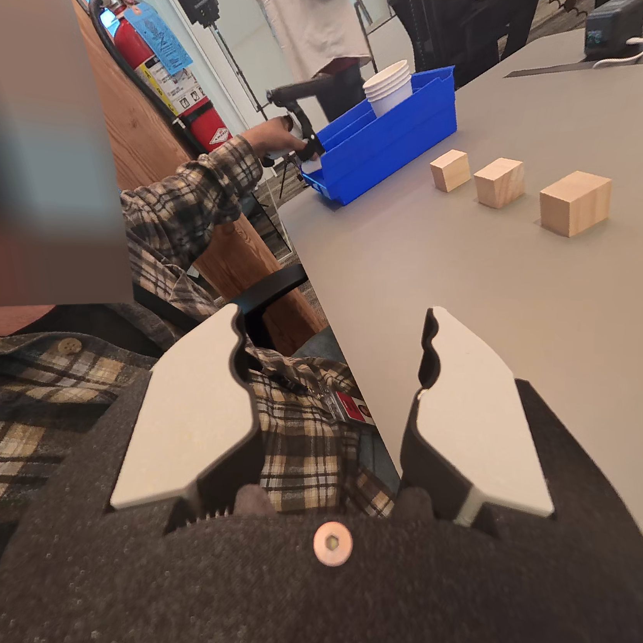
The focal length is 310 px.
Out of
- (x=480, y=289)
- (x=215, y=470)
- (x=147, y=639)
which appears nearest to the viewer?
(x=147, y=639)

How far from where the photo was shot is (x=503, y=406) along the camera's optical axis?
77 mm

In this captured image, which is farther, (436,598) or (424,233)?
(424,233)

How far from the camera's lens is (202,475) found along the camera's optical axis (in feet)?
0.205

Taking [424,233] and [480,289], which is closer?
[480,289]

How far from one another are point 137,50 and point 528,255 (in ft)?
2.722

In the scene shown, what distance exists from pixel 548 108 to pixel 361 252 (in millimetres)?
385

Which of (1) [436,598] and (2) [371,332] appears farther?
(2) [371,332]

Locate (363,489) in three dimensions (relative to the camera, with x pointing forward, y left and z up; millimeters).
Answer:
(373, -53, -206)

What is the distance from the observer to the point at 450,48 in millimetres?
2052

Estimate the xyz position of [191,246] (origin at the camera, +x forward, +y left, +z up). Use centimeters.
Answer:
(54.6, 22.0, 12.6)

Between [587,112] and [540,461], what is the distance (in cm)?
58.4

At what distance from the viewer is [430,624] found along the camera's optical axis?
0.040m

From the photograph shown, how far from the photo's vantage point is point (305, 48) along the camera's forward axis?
4.457 feet

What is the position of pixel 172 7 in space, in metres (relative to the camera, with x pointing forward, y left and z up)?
(3.715, 1.678, 3.560)

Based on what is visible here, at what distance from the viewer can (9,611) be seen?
0.150 ft

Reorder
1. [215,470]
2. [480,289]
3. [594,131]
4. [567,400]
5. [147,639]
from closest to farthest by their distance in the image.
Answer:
1. [147,639]
2. [215,470]
3. [567,400]
4. [480,289]
5. [594,131]

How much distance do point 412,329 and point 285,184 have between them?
4.230 metres

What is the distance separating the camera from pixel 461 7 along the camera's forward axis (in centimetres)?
191.8

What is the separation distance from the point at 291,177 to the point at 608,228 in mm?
4283

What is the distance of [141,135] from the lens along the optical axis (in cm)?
70.9

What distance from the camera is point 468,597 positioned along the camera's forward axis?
1.65 inches

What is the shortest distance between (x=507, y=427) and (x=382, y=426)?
197 mm
